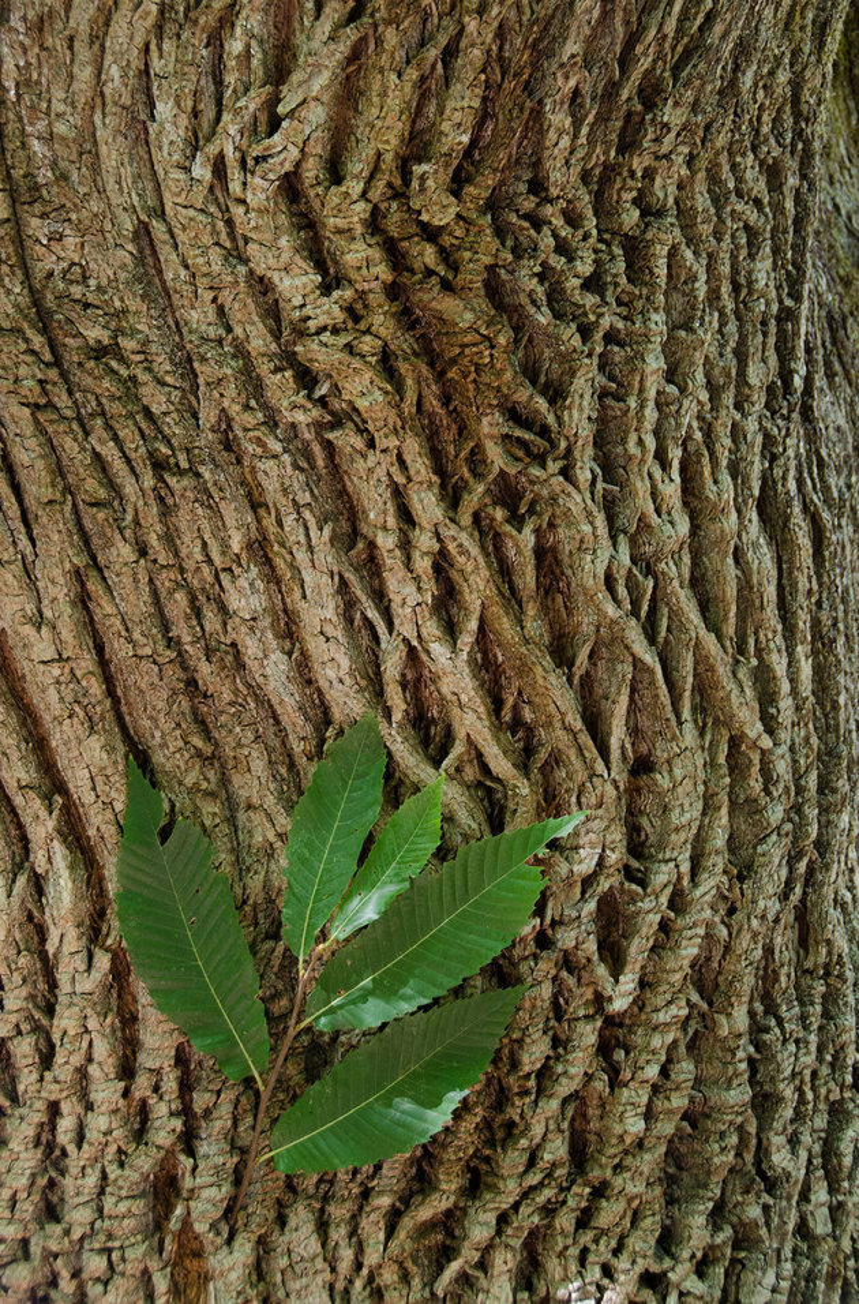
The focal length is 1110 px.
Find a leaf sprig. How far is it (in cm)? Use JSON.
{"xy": [353, 973], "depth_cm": 52.1}
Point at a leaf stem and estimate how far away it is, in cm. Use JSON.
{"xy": [273, 1080], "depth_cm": 52.5}
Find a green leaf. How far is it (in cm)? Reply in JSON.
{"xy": [187, 935], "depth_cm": 51.3}
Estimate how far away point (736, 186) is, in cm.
62.9
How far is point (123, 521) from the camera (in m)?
0.54
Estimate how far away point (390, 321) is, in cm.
54.5
